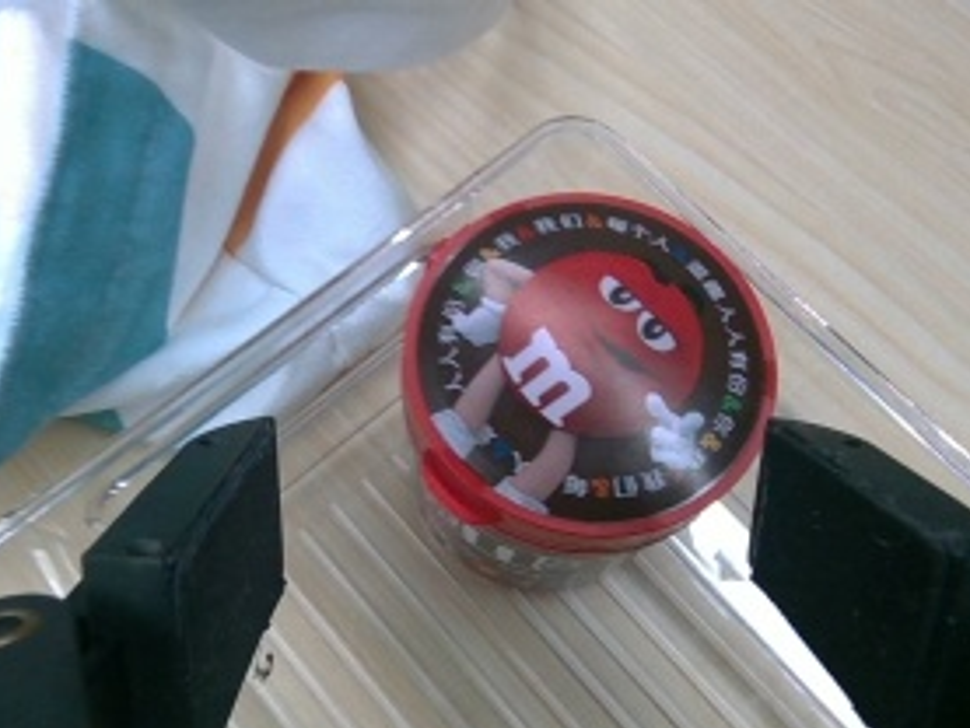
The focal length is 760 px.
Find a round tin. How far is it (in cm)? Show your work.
Location: (590, 376)
Opposite edges: (408, 421), (770, 344)
Span in pixels = √((770 − 408)² + (421 − 344)²) = 370 px
Physical span ≈ 5.4 cm
Depth = focal length × physical span / span in pixels = 760 × 5.4 / 370 = 11.1 cm
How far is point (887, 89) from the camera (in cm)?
25.3
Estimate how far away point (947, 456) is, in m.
0.209
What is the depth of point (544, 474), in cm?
11.7
